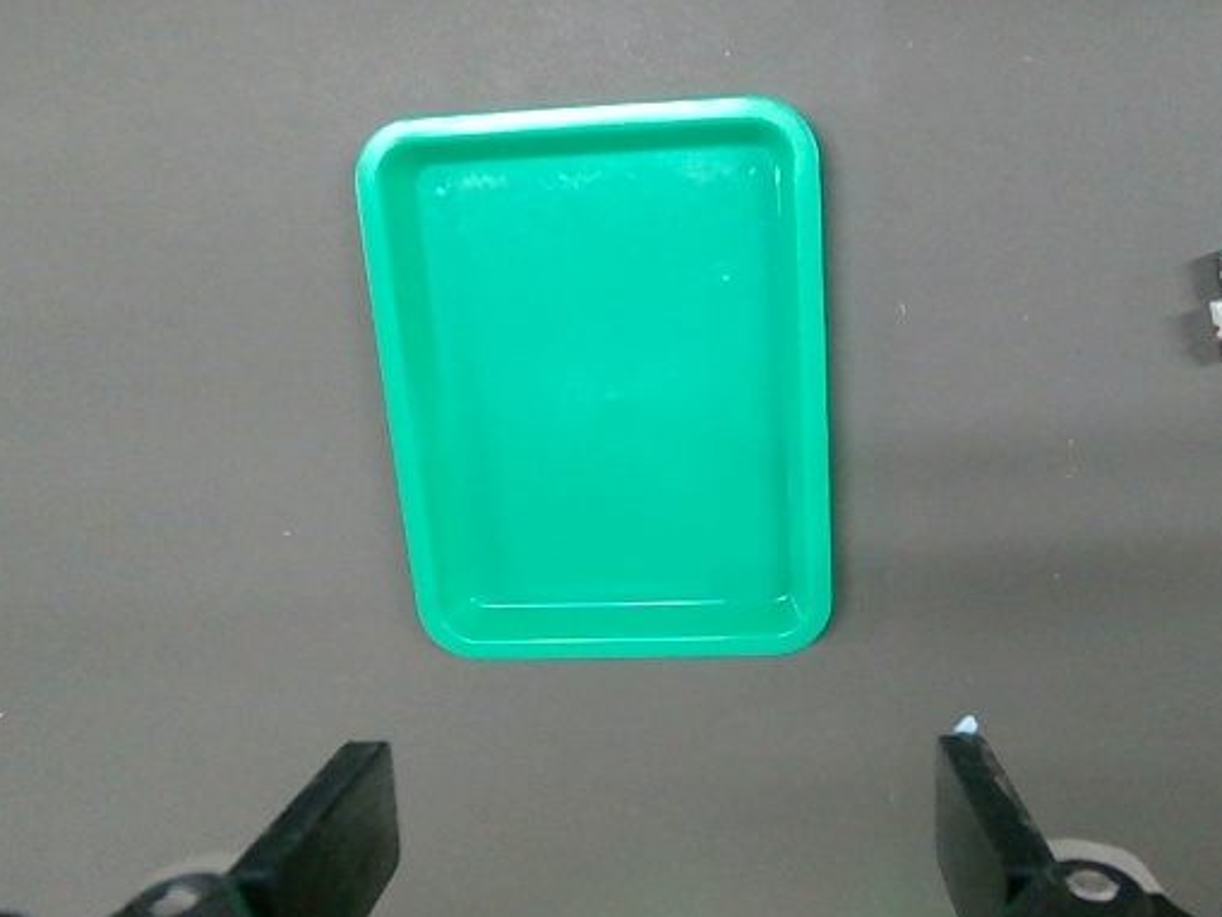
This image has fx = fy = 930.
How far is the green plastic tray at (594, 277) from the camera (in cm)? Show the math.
Real size ≈ 32.8 cm
Opposite edges: (586, 108), (605, 653)
Size in pixels = √((605 - 586)² + (653 - 108)²) = 545 px
Depth = focal length × real size / size in pixels = 930 × 32.8 / 545 = 56.0 cm
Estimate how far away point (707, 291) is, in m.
0.56
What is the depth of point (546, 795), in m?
0.65
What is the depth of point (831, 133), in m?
0.53
